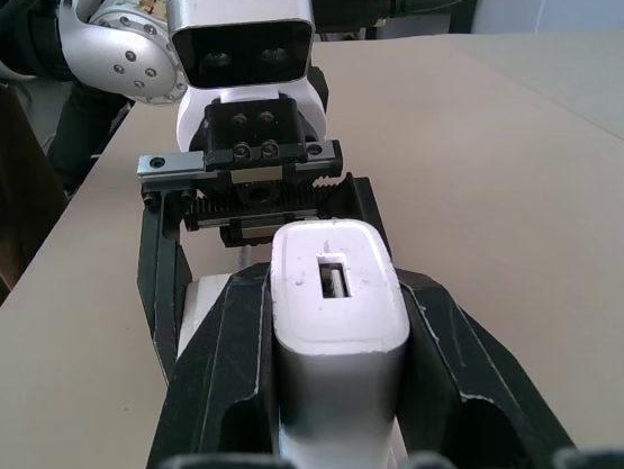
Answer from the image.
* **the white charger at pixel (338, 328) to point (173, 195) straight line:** 101 millimetres
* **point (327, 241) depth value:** 90 millimetres
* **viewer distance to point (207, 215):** 166 millimetres
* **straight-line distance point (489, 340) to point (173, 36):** 108 millimetres
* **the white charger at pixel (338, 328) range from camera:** 71 millimetres
